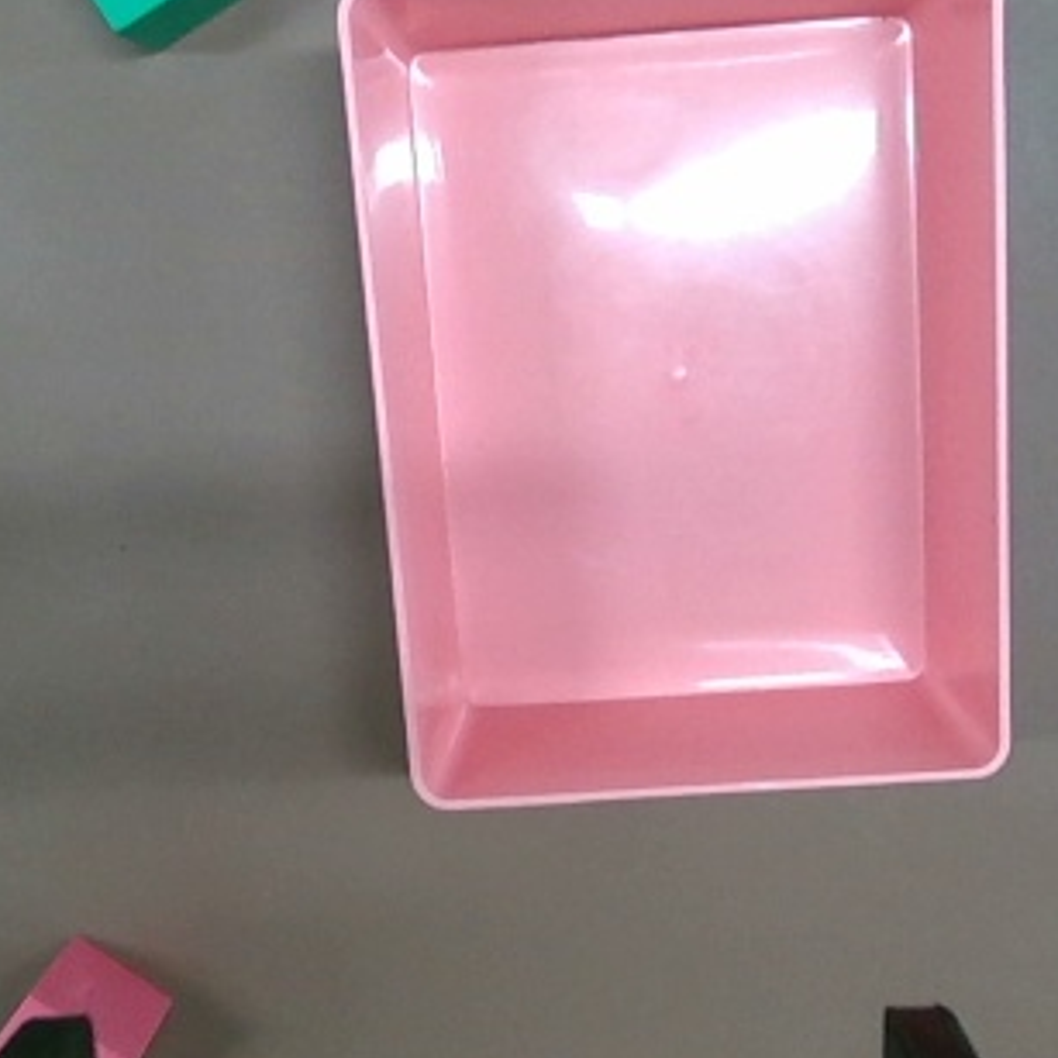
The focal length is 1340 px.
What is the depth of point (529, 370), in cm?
59.8
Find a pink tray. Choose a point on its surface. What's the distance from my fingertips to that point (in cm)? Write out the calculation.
Where the fingertips would meet: pixel (492, 1028), depth: about 16.4 cm
Pink tray: pixel (684, 194), depth: about 57.9 cm
Forward = object depth - fingertip depth = 57.9 - 16.4 = 41.5 cm
Right of the fingertips: about 5.6 cm
Down from the fingertips: about -21.1 cm
Straight-line distance = sqrt(forward^2 + right^2 + down^2) = sqrt(41.5^2 + 5.6^2 + (-21.1)^2) = 46.9 cm
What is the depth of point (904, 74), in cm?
56.3
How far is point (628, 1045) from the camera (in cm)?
66.9
